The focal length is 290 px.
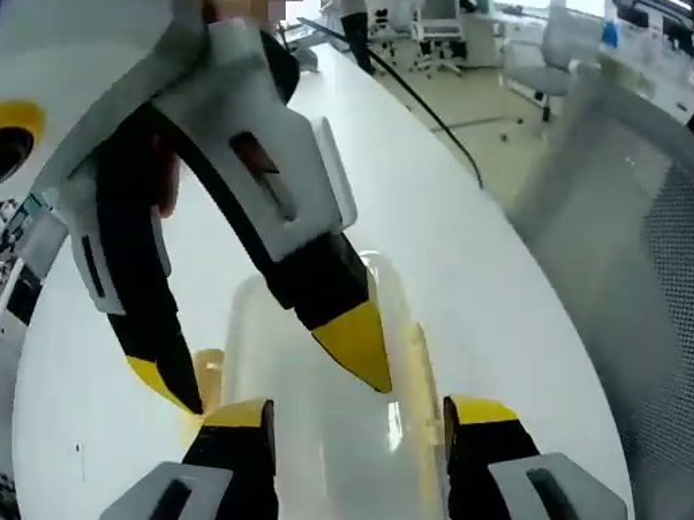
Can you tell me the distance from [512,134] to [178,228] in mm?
2038

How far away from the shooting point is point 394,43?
2.983 metres

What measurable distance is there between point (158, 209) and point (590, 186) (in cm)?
30.2

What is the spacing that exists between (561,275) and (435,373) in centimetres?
16.2

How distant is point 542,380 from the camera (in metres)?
0.157

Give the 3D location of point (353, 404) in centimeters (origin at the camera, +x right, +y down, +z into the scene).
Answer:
(0.4, 10.3, 18.6)

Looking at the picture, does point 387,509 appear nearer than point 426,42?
Yes

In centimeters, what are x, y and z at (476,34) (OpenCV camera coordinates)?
(142.7, -257.4, 222.0)

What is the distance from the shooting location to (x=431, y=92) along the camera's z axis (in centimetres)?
225.0

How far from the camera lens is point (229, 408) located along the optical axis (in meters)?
0.089

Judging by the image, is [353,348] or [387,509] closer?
[353,348]

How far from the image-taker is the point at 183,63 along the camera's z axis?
46 millimetres

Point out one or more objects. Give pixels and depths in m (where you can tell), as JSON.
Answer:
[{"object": "yellow latch", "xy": [208, 364]}, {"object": "clear plastic container", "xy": [324, 482]}, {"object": "white table", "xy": [497, 282], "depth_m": 0.216}]

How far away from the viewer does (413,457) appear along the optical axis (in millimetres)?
152

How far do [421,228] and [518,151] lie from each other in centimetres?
170.7

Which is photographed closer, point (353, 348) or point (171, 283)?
point (353, 348)

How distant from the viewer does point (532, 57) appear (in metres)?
1.213

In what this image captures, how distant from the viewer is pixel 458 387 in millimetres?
174
